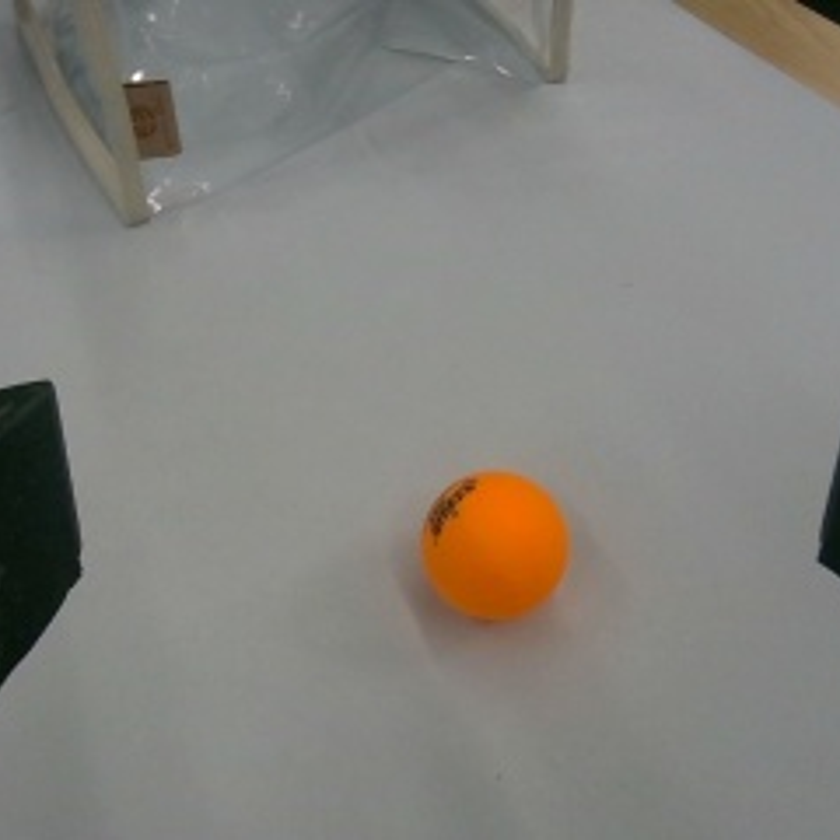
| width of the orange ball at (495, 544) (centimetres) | 3.7 |
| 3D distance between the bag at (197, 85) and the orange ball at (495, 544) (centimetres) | 31.1 |
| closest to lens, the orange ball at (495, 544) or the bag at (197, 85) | orange ball |
